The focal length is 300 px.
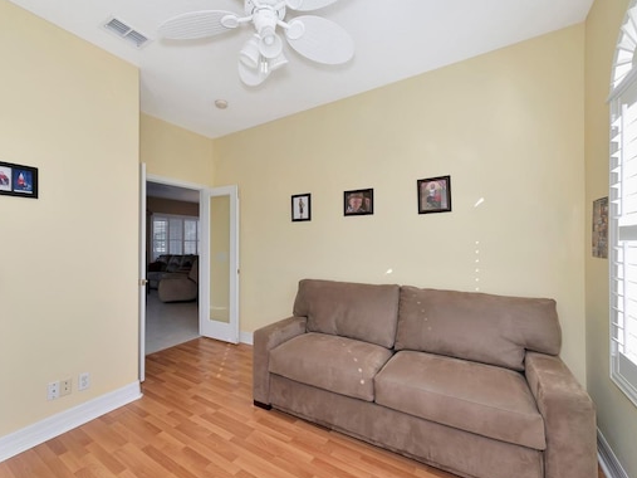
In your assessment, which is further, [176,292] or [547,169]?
[176,292]

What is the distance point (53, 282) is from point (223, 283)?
2142 mm

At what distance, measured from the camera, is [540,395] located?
1608 millimetres

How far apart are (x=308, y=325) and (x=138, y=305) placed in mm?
1543

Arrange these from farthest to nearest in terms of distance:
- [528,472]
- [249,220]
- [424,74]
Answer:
[249,220], [424,74], [528,472]

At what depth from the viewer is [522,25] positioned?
2210mm

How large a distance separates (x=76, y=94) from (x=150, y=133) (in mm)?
1231

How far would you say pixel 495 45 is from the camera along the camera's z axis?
2.41 meters

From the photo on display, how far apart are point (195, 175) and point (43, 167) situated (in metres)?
1.98

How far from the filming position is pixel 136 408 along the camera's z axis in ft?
7.18

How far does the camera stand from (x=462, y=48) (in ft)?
7.90

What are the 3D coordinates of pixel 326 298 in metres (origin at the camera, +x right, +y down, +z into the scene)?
(0.05, 0.55, 2.75)

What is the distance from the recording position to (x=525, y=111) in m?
2.38

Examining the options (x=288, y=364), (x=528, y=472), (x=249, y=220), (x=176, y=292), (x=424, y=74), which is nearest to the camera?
(x=528, y=472)

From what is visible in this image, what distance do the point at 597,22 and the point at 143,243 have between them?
365 cm

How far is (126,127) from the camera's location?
7.46ft

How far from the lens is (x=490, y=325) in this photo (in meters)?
2.16

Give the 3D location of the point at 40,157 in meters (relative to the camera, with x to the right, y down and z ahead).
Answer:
(-1.86, -0.54, 1.77)

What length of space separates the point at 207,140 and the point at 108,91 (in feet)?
5.83

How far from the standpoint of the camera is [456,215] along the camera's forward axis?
2.58 metres

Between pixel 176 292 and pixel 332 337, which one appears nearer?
pixel 332 337

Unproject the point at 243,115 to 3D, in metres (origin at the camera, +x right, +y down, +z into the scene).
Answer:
(-0.89, -1.43, 3.33)

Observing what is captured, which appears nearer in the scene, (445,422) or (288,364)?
(445,422)
